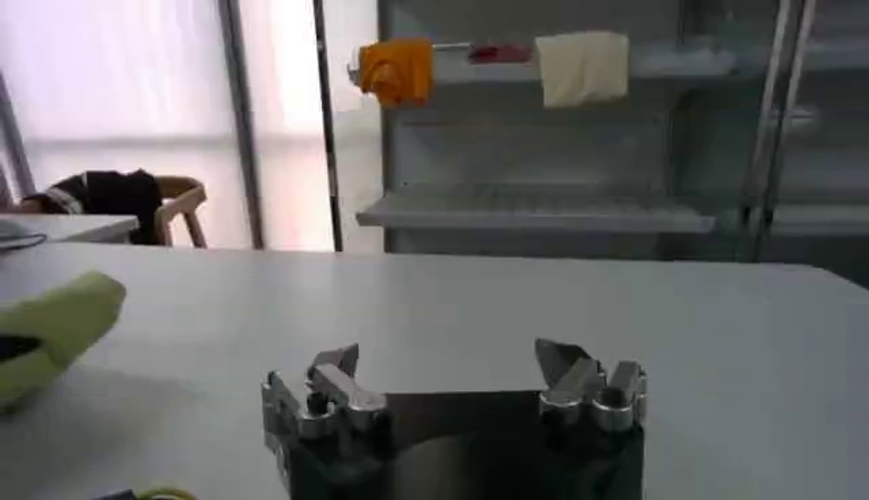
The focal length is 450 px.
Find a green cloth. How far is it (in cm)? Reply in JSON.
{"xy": [68, 317], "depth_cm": 31.4}
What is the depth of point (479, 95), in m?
1.423
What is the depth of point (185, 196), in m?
1.574
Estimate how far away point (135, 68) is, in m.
1.885
